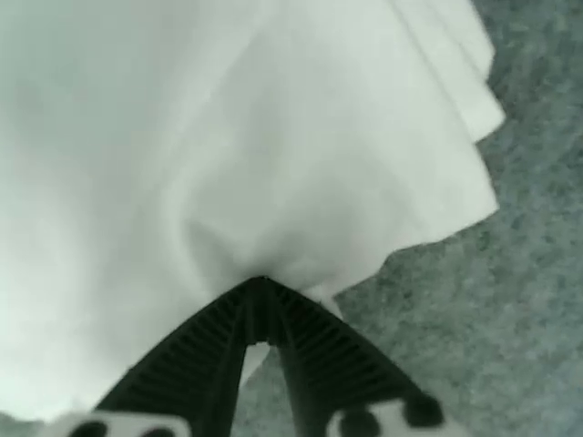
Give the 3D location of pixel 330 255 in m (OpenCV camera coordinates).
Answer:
(0.014, 0.012, 0.140)

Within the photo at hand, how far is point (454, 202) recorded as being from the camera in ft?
0.388

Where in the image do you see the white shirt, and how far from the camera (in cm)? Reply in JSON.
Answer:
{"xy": [272, 137], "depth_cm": 12.2}

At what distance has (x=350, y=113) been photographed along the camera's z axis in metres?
0.108

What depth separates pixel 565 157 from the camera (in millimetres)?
115

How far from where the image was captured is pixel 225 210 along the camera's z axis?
132 millimetres

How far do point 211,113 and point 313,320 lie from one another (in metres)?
0.067

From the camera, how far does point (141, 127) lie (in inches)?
4.63

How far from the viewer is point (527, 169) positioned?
0.117m

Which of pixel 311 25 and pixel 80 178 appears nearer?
pixel 311 25

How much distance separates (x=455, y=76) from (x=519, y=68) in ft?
0.057

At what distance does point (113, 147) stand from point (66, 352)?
0.269ft

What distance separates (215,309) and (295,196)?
44 millimetres

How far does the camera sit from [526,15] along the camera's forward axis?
0.319 feet

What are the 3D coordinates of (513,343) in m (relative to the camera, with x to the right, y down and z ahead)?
(0.080, 0.045, 0.149)

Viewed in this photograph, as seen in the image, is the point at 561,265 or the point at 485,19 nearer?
the point at 485,19

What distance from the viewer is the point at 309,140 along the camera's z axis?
12.3cm

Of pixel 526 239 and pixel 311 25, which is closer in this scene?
pixel 311 25
